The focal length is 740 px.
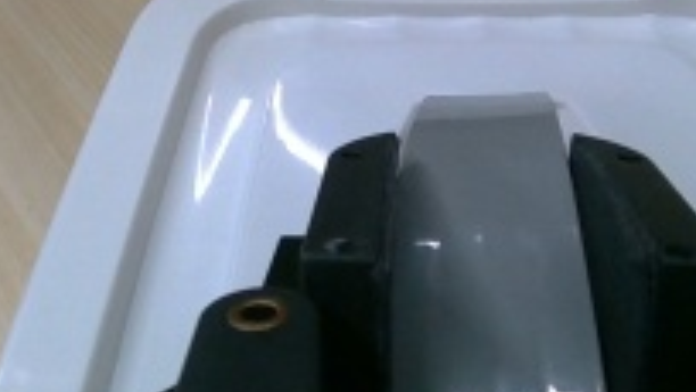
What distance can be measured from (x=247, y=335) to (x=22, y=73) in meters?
0.220

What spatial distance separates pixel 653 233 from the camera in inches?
2.77

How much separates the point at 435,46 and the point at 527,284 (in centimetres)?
9.4

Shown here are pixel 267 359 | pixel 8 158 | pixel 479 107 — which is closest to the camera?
pixel 267 359

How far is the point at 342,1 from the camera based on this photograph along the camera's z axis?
0.169 m

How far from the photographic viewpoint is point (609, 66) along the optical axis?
6.18 inches

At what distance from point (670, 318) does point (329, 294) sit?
3.2 cm

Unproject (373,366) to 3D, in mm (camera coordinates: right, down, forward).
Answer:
(3, 16, 73)

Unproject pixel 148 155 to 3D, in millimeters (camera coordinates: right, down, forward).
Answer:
(-37, -8, 140)

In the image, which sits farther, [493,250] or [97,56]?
[97,56]

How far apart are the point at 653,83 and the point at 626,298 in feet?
0.314

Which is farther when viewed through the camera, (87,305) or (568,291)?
(87,305)

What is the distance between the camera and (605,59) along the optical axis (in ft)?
0.518

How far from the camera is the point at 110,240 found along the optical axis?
12.5 cm

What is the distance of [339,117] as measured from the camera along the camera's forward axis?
0.487 ft

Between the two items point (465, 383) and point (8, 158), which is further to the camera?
point (8, 158)

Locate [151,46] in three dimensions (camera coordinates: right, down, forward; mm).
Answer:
(-44, -34, 170)

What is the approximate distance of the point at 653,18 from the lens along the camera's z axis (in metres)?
0.165

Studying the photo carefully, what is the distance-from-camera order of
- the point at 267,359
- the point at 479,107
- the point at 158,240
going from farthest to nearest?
1. the point at 158,240
2. the point at 479,107
3. the point at 267,359

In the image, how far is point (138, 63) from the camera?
0.167 meters

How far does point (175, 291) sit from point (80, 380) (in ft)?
0.066

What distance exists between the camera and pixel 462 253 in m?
0.081
